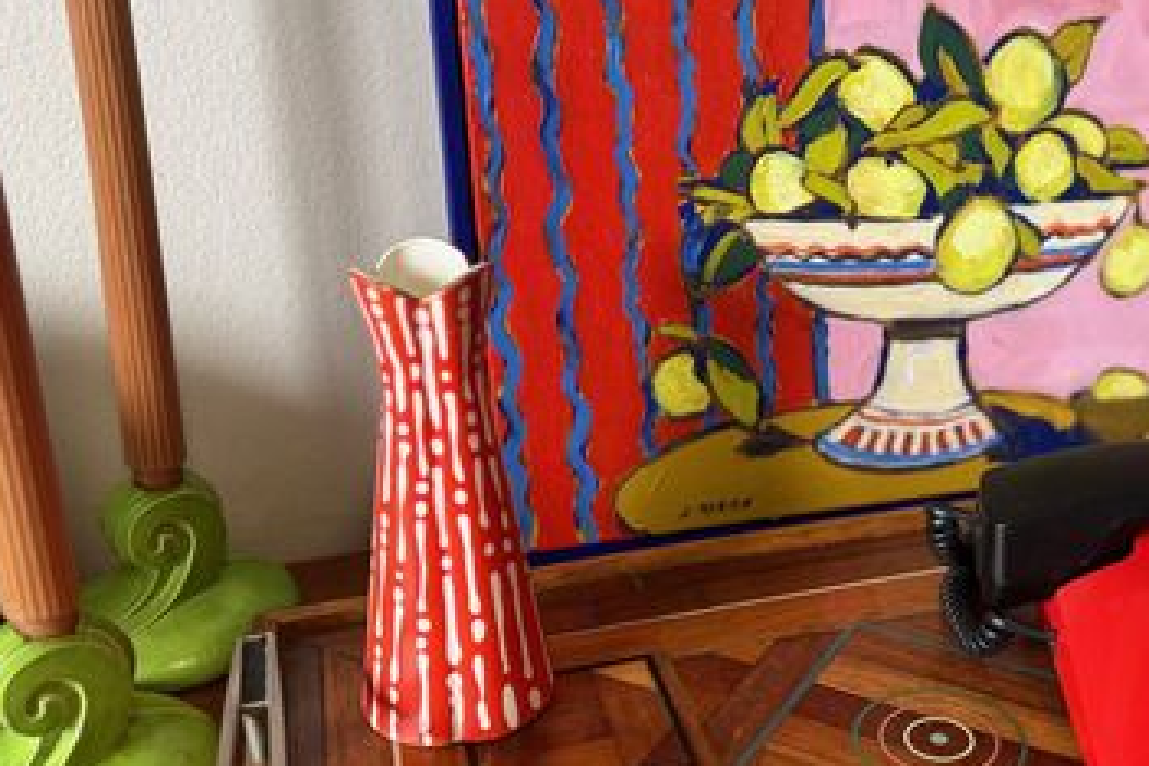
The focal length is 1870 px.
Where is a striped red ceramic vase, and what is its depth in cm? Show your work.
Pixel: (443, 515)
Opposite edges: (417, 240), (463, 738)
Apparent size = sqrt((463 - 417)^2 + (738 - 240)^2) = 500 px
Real size: about 20.3 cm
Depth = focal length * real size / apparent size = 1870 * 20.3 / 500 = 75.9 cm
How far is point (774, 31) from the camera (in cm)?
87.6
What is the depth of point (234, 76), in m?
0.874
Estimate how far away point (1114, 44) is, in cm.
93.8
